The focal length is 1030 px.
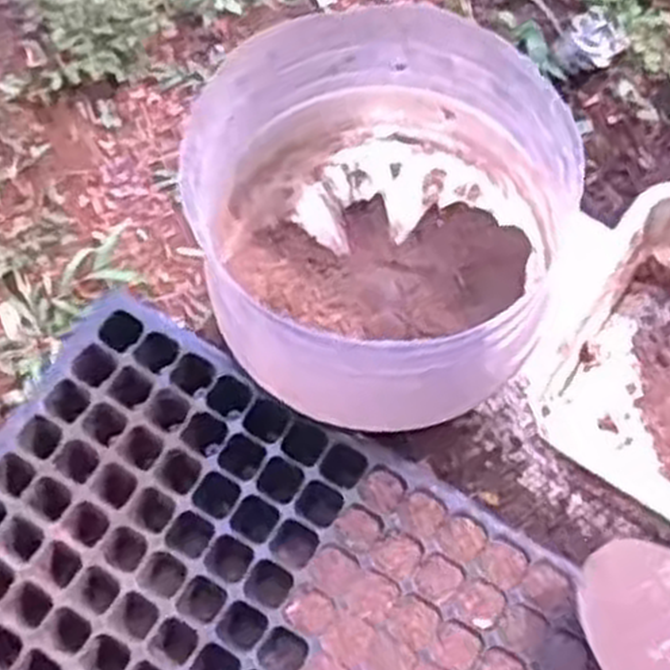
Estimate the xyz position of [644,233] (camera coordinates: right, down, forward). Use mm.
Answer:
(236, -77, 779)

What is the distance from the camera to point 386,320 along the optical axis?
757 millimetres

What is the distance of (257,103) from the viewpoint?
0.682 meters

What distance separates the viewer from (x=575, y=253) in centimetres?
70.1

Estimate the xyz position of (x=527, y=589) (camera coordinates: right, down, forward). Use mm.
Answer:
(128, 169, 677)

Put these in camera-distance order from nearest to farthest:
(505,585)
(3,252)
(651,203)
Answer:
(505,585) < (651,203) < (3,252)

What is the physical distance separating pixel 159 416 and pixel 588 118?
1109mm

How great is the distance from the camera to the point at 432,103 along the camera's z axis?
77.5cm

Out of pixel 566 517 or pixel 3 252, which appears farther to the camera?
pixel 3 252

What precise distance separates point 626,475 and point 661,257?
182 mm

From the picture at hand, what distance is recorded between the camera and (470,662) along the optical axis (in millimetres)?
663

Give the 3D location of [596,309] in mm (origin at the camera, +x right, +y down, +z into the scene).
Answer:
(196, -19, 768)

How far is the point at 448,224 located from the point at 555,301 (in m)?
0.141

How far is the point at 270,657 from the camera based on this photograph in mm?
680

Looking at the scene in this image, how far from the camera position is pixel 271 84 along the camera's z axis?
684 mm

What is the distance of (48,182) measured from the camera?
1634mm

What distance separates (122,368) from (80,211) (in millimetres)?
957

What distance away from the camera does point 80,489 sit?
0.717 meters

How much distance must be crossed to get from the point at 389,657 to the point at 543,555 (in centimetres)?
12.3

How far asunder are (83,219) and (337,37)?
40.57 inches

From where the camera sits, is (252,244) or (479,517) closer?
(479,517)

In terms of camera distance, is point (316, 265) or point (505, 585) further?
point (316, 265)

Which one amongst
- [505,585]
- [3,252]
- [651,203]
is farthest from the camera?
[3,252]
